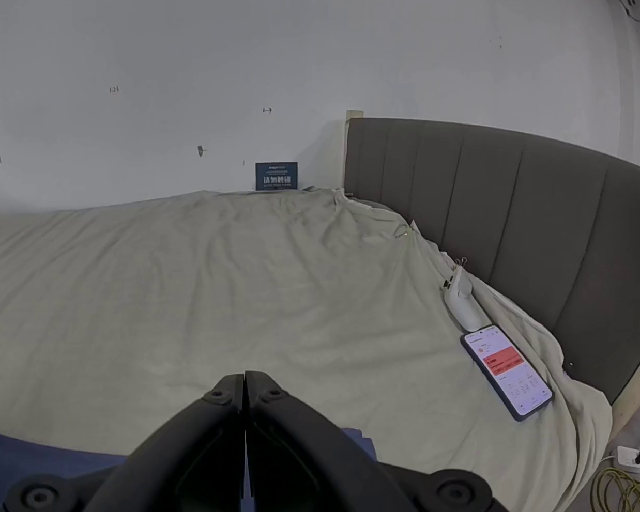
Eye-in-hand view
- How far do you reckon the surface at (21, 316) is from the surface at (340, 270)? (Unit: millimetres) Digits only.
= 596
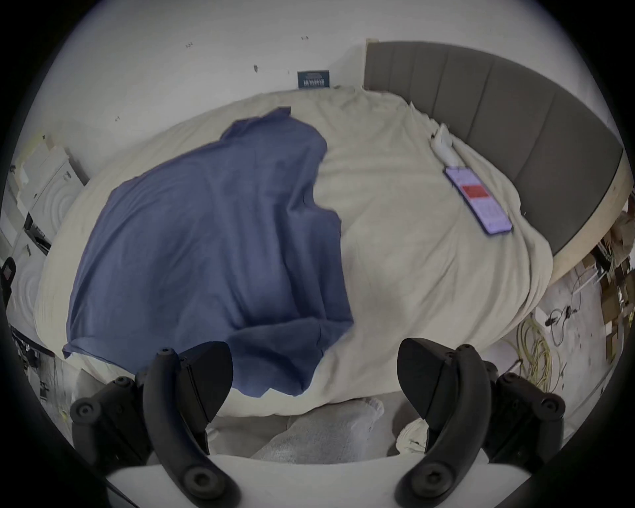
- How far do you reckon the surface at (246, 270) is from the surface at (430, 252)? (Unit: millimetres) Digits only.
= 212
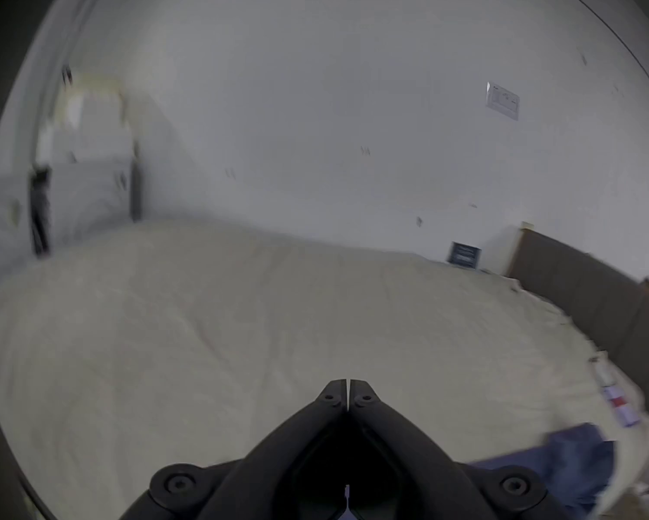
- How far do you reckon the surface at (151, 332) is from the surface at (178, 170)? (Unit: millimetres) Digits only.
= 1104
